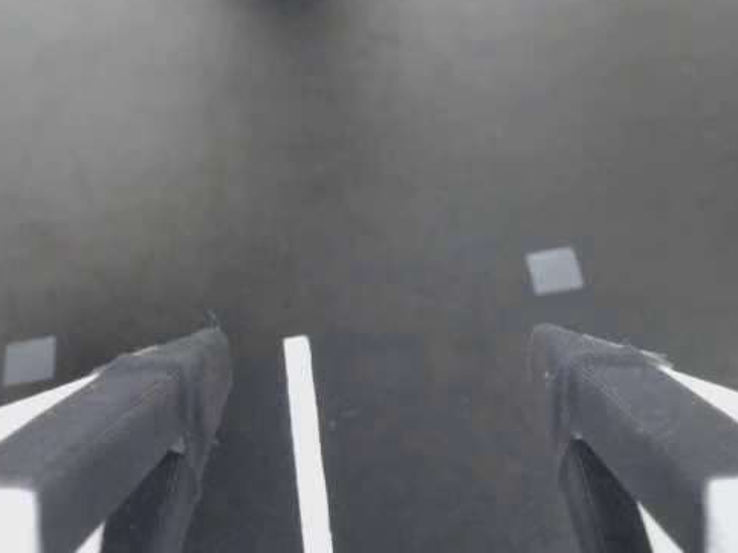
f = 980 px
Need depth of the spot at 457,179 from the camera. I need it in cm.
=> About 40.9 cm.
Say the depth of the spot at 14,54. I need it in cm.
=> About 47.0 cm.
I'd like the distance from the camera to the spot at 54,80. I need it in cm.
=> About 45.9 cm.
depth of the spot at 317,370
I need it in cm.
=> About 37.0 cm.
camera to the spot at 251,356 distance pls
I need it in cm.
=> About 37.6 cm.
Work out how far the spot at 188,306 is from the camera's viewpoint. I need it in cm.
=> About 39.0 cm.
